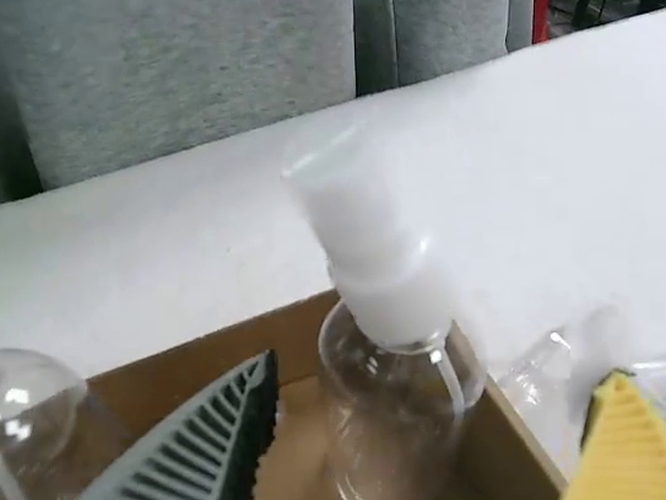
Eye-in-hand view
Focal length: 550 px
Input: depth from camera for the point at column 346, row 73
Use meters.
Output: It's roughly 0.410 meters from the lens.
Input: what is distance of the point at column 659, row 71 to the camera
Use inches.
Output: 16.0 inches from the camera.
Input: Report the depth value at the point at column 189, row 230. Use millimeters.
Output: About 326 millimeters.
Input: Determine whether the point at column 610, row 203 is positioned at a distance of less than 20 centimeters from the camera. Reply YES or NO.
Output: NO.
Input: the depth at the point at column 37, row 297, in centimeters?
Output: About 29.7 centimeters.
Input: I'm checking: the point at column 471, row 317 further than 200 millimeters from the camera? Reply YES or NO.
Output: YES.
